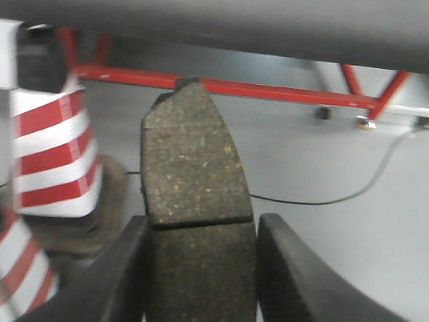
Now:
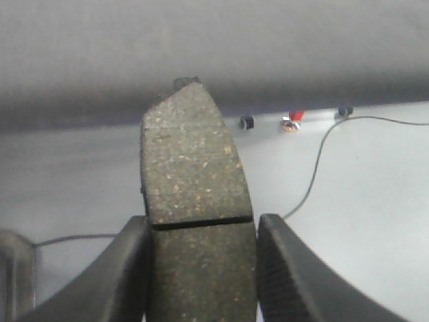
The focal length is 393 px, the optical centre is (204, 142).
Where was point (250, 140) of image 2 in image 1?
[323, 130]
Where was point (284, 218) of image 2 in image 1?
[344, 200]
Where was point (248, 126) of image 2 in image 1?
[323, 117]
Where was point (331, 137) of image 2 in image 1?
[406, 142]
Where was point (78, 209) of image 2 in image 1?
hidden
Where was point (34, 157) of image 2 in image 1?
[136, 107]
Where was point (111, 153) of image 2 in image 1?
hidden
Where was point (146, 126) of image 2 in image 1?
moved
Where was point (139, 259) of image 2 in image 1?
on the gripper
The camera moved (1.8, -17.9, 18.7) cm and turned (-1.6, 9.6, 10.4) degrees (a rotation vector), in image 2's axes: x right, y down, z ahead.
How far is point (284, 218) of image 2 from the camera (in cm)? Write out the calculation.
In image 1: (344, 200)
Lens distortion: small
Without the rotation = (344, 200) rotated by (1.6, -9.6, -10.4) degrees = (280, 167)
Parallax in y = 167 - 218 = -51 px
Pixels from centre = 167 - 142 = 25 px
Depth = (focal length * move down - pixels from centre * move ahead) / parallax = (393 * (-17.9) - 25 * 18.7) / (-51) = (-7034.7 - 467.5) / (-51) = -7502.2 / (-51) = 147.1 cm
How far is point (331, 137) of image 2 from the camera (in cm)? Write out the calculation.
In image 1: (406, 142)
Lens distortion: small
Without the rotation = (406, 142) rotated by (1.6, -9.6, -10.4) degrees = (325, 103)
Parallax in y = 103 - 137 = -34 px
Pixels from centre = 103 - 142 = -39 px
Depth = (focal length * move down - pixels from centre * move ahead) / parallax = (393 * (-17.9) - (-39) * 18.7) / (-34) = (-7034.7 - (-729.3)) / (-34) = -6305.4 / (-34) = 185.5 cm
